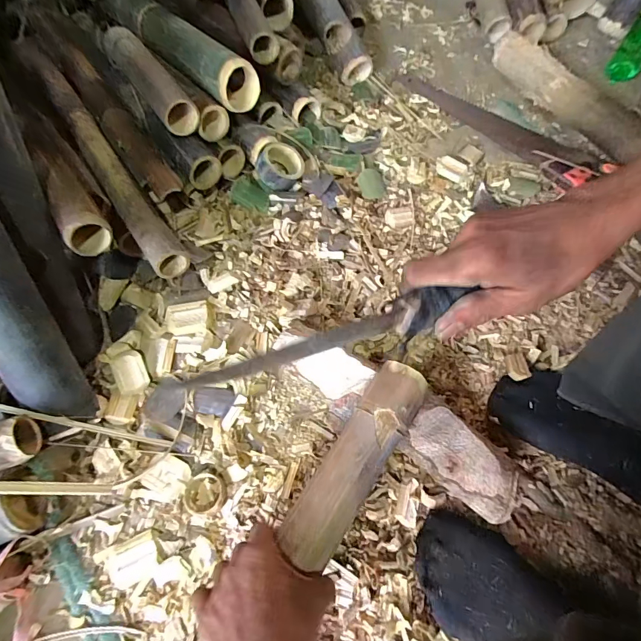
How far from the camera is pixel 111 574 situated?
0.447m

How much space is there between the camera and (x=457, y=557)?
42.0 centimetres

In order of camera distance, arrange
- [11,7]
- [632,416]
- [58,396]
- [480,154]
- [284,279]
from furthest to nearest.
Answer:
[11,7], [480,154], [284,279], [58,396], [632,416]

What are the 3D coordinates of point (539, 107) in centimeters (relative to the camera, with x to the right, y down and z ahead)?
(41.3, -40.2, 73.4)

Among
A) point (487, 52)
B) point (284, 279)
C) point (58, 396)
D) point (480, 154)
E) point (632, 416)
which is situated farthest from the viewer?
point (487, 52)

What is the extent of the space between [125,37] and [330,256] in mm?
479

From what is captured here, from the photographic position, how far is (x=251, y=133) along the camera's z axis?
0.660 metres

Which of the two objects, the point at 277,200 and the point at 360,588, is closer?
the point at 360,588

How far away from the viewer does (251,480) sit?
1.553 ft

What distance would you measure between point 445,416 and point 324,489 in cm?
17.2

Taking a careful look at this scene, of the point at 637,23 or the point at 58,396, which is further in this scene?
the point at 637,23

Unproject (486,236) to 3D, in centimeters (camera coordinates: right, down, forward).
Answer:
(11.7, -5.9, 27.4)

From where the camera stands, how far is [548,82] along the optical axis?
2.250 ft

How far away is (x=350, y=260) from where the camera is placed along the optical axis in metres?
0.613

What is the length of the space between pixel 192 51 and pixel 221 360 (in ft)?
1.560

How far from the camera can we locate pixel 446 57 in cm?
83.1

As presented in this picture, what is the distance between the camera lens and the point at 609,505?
1.476 ft

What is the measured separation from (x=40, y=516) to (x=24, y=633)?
0.371 ft

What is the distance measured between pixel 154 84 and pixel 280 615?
67.2cm

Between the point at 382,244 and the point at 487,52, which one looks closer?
the point at 382,244

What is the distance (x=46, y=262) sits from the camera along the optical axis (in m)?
0.479

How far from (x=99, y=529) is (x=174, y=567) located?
0.106 m

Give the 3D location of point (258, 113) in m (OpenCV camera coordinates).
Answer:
(-0.113, -0.376, 0.704)
